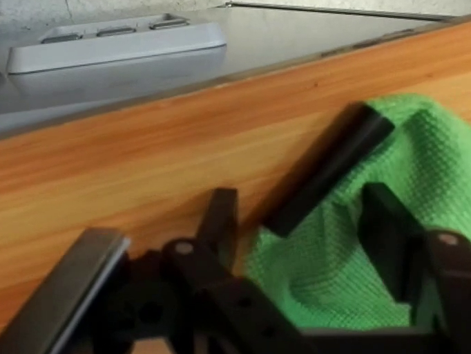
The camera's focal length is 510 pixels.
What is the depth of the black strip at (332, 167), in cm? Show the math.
Physical size ≈ 5.1 cm
Endpoints: (277, 234), (379, 113)
Size in pixels = √((379 − 277)² + (234 − 113)²) = 158 px
Distance from the camera = focal length × physical size ÷ size in pixels = 510 × 5.1 ÷ 158 = 16.5 cm
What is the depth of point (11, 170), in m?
0.158
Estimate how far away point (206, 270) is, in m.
0.115
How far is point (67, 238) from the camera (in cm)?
16.7
